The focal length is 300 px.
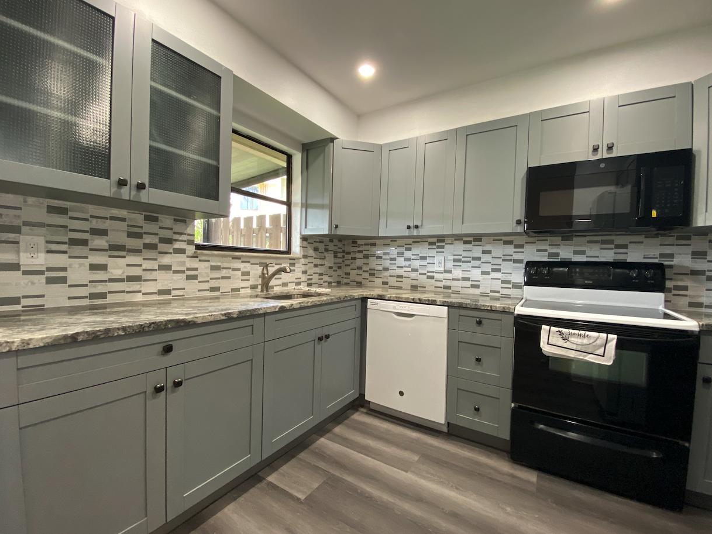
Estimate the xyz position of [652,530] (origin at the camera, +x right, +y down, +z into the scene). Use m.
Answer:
(1.34, 1.20, 1.36)

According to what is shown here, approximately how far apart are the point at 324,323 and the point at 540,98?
234 cm

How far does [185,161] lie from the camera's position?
1.52 metres

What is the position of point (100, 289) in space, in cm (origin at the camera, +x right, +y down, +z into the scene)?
(-129, 11, 152)

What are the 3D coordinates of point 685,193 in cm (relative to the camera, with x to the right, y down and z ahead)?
(183, -41, 166)

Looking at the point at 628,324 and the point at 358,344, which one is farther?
the point at 358,344

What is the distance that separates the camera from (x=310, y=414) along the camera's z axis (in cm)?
194

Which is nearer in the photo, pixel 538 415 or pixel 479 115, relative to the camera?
pixel 538 415

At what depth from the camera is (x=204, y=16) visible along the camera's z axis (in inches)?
67.5

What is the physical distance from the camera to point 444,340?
208 cm

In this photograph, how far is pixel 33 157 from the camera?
3.55 feet

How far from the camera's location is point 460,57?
86.4 inches

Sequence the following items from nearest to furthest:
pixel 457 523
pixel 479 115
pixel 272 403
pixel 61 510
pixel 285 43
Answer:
1. pixel 61 510
2. pixel 457 523
3. pixel 272 403
4. pixel 285 43
5. pixel 479 115

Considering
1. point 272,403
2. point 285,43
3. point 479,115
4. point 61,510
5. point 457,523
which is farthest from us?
point 479,115

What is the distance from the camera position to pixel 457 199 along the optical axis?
7.85ft

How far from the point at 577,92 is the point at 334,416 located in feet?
9.79

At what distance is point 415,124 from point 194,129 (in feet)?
6.48

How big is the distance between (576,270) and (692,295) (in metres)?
0.65

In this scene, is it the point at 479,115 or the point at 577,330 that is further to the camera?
the point at 479,115

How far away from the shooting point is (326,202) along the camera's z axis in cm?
267

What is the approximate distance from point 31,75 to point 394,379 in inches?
96.0

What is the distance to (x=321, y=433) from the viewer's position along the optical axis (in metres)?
2.09

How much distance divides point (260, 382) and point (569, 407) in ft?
5.61
